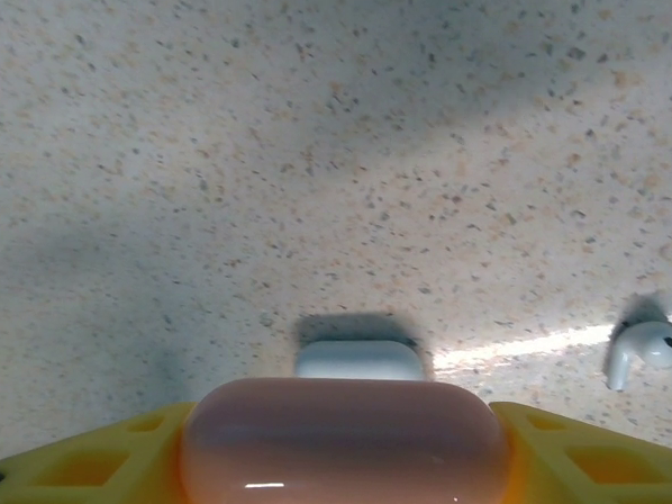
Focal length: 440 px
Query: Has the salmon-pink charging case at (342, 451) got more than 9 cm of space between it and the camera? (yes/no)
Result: no
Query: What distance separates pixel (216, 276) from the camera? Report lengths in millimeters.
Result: It's about 220 mm away.
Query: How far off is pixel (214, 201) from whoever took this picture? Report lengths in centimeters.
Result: Pixel (214, 201) sits about 20.4 cm away.
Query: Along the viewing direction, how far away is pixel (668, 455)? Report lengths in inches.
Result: Around 2.6 in.
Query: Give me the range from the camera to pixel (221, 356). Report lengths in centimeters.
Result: I'd estimate 23.9 cm.
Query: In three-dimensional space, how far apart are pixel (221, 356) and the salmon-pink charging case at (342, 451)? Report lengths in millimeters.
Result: About 182 mm, straight-line.
